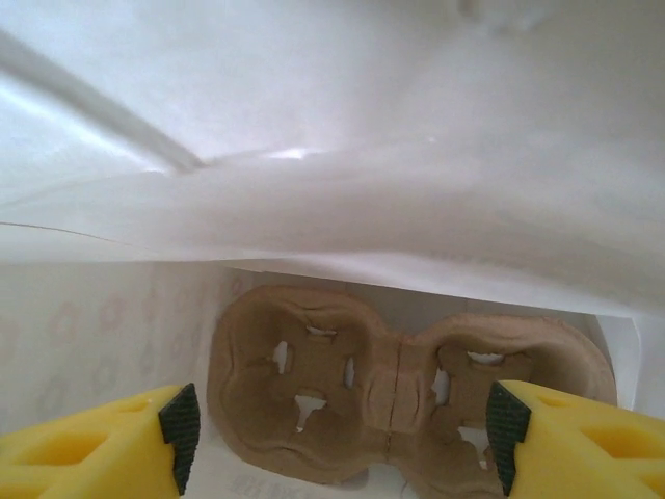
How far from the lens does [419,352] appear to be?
9.48 inches

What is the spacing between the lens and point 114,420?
0.238 ft

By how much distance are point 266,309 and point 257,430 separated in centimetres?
8.1

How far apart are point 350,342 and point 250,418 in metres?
0.09

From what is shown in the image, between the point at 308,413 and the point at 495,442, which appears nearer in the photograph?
the point at 495,442

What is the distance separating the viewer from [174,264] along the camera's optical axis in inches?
11.52

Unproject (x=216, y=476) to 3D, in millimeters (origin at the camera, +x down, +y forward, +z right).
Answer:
(157, 288, -82)

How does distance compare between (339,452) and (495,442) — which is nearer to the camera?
(495,442)

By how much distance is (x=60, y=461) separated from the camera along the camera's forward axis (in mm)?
71

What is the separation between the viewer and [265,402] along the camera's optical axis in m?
0.28

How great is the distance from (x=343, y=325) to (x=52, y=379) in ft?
0.76

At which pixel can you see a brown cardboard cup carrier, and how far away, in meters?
[395, 385], 0.240 meters

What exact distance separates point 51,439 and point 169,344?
9.40 inches

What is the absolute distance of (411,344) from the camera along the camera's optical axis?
24.3cm

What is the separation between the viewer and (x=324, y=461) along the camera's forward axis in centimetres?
26.0

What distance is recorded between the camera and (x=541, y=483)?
0.07m

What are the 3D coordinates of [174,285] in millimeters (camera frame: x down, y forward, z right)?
(23, 294, -114)
